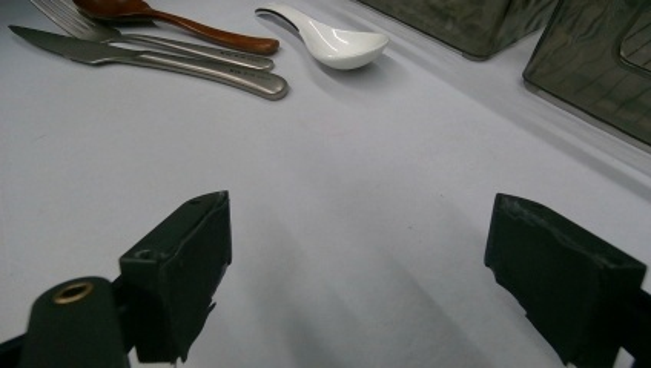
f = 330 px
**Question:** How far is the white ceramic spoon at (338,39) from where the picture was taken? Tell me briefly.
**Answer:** 8.3 in, roughly.

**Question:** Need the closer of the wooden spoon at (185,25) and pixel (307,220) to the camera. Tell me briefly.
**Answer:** I'd say pixel (307,220).

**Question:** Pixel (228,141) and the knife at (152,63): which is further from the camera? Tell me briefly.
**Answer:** That would be the knife at (152,63).

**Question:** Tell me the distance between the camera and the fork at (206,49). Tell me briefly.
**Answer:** It's 8.9 in away.

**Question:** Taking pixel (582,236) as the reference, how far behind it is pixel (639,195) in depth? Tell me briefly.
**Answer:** 3.0 in.

